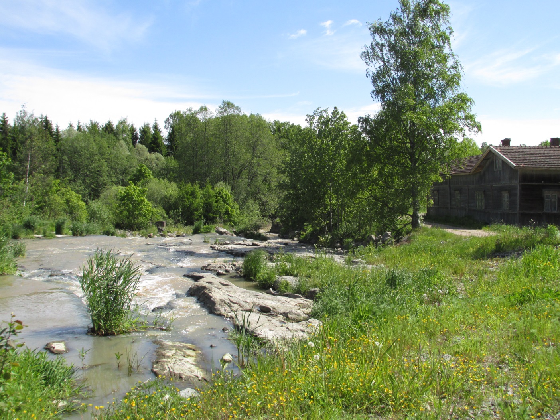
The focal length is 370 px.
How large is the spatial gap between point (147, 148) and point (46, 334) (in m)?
65.7

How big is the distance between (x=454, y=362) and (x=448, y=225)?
26280mm

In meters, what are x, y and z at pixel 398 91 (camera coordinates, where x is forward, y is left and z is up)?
(20.78, -6.61, 6.60)

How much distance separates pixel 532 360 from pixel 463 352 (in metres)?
0.81

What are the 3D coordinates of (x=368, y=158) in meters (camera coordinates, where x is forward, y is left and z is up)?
(22.39, -5.32, 3.07)

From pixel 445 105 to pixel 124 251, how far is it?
18.8 m

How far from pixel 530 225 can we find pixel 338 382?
859 inches

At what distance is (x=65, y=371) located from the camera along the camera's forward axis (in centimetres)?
515

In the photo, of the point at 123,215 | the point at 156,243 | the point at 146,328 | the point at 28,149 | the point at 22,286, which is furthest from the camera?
the point at 28,149

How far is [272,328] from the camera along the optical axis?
7.69m

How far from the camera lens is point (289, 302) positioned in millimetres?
10039

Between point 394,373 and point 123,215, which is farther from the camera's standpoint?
point 123,215

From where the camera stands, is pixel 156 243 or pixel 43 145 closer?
pixel 156 243

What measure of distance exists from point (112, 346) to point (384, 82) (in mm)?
20916

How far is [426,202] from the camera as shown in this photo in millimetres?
22438

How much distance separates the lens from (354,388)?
4266 mm

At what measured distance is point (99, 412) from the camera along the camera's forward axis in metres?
4.24

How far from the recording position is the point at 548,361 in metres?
4.45

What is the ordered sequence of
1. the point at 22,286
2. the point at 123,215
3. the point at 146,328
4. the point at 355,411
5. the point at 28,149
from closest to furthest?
the point at 355,411, the point at 146,328, the point at 22,286, the point at 123,215, the point at 28,149

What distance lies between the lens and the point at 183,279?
13.4 meters

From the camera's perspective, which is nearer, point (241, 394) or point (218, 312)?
point (241, 394)

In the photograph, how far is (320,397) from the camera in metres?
4.09

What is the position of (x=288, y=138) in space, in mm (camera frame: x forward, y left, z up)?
(34844, -766, 6687)
